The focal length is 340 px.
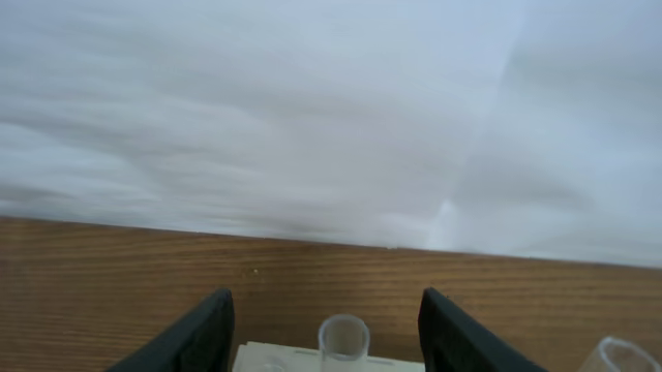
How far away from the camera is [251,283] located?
0.276 metres

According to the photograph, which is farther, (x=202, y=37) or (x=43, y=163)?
(x=43, y=163)

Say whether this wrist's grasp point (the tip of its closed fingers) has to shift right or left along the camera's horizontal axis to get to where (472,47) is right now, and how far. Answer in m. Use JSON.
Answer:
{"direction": "right", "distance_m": 0.091}

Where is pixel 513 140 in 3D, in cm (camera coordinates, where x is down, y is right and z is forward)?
(-3.4, 13.8, 24.2)

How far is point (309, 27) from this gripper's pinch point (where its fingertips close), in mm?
169

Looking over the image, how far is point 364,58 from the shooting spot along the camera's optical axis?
8.33 inches

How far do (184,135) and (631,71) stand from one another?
30.3 centimetres

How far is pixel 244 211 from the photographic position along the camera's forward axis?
0.990 ft

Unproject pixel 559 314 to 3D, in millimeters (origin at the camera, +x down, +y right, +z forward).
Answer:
(103, 189, 266)

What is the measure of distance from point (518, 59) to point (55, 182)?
376 mm

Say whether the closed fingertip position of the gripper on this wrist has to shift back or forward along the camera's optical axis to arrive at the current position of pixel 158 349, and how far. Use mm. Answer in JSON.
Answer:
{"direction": "back", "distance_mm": 32}

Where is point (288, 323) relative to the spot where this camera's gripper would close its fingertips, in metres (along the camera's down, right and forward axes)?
(0.067, -0.027, 0.154)

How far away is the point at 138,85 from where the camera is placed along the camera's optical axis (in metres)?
0.230

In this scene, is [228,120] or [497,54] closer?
[497,54]

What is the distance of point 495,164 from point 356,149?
0.353 feet

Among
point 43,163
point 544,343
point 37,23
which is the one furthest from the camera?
point 43,163

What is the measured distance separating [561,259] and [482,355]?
319 mm

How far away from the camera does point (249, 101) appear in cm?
23.4

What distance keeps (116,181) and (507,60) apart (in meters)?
0.314

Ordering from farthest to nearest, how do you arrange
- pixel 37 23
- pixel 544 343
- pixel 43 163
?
pixel 43 163 > pixel 544 343 > pixel 37 23

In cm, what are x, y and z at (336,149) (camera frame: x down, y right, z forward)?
(-2.9, 1.0, 25.5)

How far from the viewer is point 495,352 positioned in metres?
0.063

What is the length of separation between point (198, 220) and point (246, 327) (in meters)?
0.114

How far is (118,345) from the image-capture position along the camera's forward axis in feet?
0.760

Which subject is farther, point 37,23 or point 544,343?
point 544,343

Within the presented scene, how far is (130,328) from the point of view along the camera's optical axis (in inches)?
9.53

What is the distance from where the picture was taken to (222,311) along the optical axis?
89mm
